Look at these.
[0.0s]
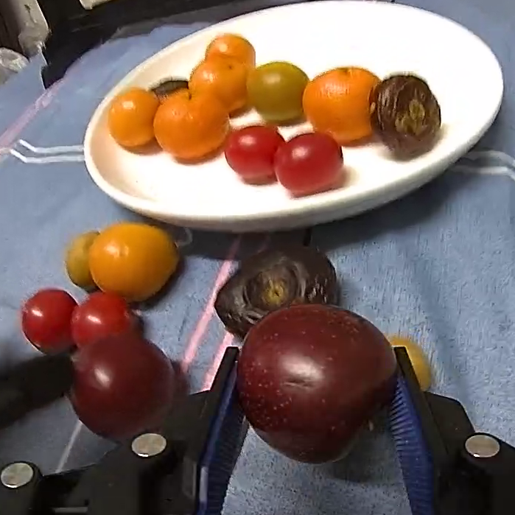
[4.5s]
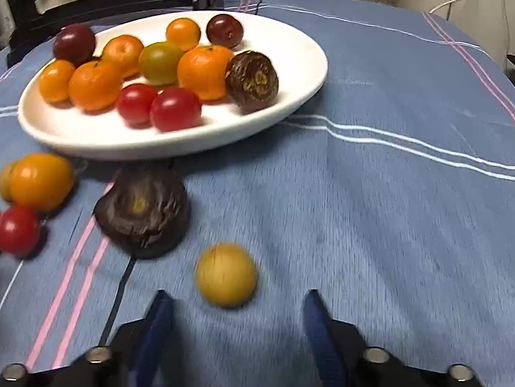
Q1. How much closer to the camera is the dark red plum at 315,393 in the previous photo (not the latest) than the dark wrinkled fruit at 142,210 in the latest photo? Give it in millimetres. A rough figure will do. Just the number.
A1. 40

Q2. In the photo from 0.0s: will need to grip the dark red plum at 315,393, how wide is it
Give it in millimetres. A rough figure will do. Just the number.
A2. 34

